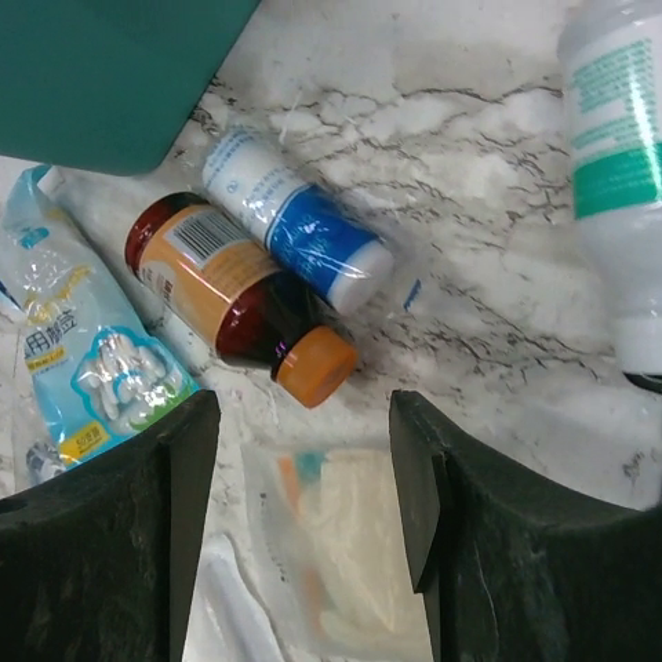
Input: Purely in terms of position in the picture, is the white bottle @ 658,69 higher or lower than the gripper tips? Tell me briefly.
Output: In the picture, the white bottle @ 658,69 appears higher than the gripper tips.
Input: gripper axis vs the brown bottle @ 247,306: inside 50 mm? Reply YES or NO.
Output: YES
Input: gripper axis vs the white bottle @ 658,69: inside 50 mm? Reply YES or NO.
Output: NO
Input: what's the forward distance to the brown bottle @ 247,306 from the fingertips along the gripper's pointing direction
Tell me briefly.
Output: Estimated 52 mm.
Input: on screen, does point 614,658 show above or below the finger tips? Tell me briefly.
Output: In the 2D image, point 614,658 is below the finger tips.
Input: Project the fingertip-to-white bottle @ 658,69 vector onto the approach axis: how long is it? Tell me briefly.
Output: Estimated 49 mm.
